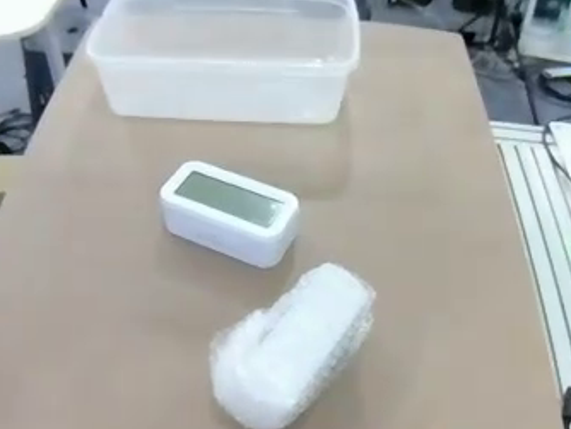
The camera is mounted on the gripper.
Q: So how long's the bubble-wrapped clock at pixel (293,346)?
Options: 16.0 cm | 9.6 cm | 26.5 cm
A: 16.0 cm
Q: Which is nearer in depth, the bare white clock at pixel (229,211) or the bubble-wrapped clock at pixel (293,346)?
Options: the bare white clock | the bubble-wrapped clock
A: the bubble-wrapped clock
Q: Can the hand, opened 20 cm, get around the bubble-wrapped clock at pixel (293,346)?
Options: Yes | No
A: Yes
